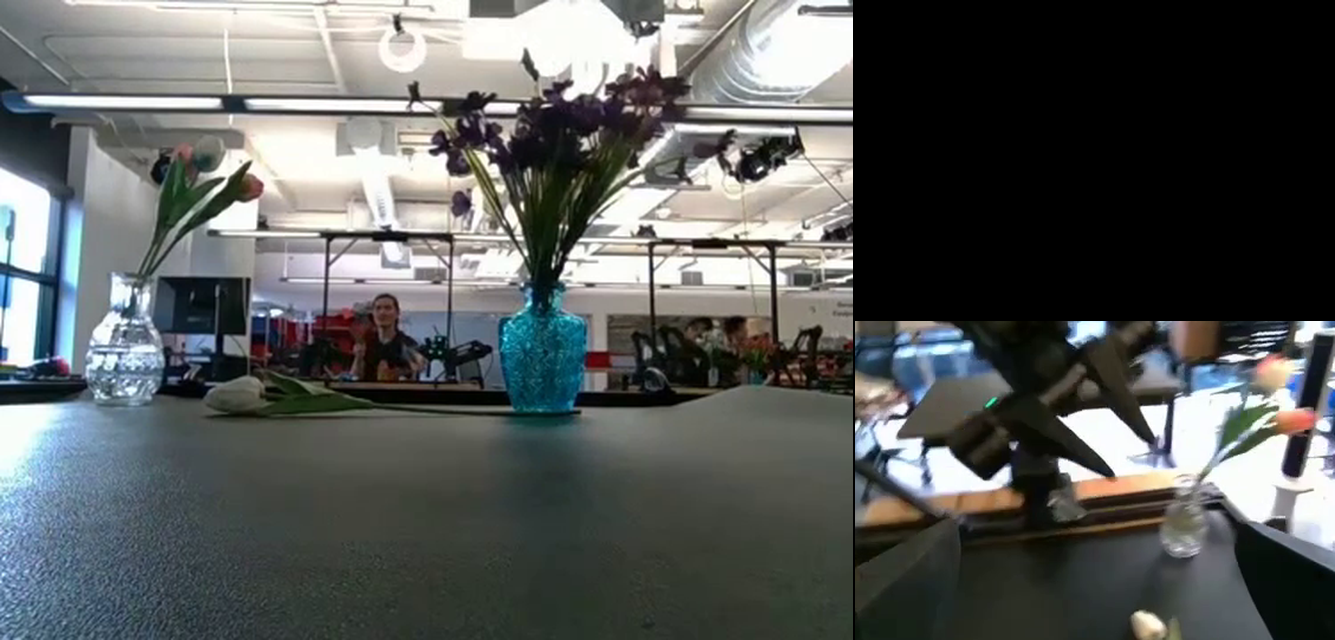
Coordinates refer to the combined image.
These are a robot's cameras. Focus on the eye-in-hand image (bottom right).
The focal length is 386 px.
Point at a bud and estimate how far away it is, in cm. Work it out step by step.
Position in the image: (1149, 628)
Endpoints: (1131, 626), (1166, 626)
Size in pixels = 1166 − 1131 = 35 px
Actual size ≈ 4.7 cm
Depth = focal length × actual size ÷ size in pixels = 386 × 4.7 ÷ 35 = 51.8 cm
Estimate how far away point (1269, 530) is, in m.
0.096
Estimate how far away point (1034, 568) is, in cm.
64.3
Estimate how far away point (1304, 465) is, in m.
2.478
